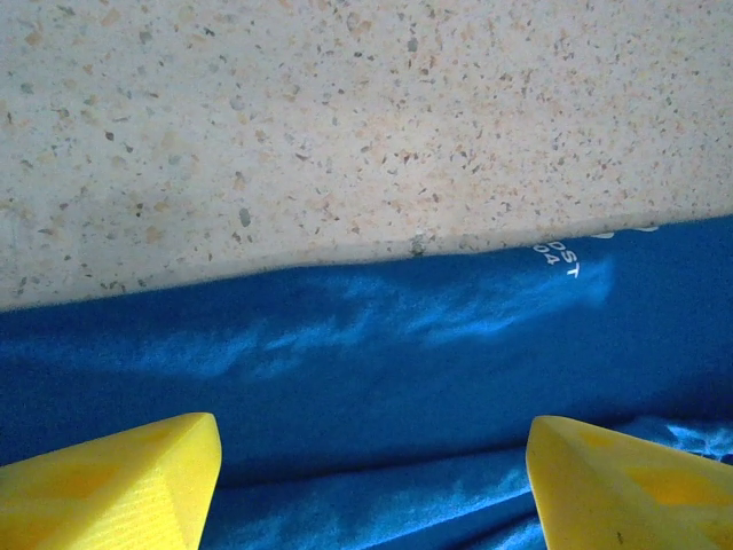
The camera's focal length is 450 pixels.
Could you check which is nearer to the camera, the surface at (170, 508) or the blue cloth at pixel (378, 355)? The surface at (170, 508).
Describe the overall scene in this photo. A piece of blue fabric with some white printing lies across a pale, speckled surface. Two yellow gripper fingers reach in from the bottom corners, over the fabric.
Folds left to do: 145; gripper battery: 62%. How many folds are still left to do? 145 folds
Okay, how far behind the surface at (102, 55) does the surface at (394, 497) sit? About 4.2 centimetres.
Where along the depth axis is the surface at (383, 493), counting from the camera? About 15.6 centimetres.
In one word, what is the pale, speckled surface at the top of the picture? Terrazzo
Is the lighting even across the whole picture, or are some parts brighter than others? It is uneven, with some brightly lit patches and other areas in shadow.
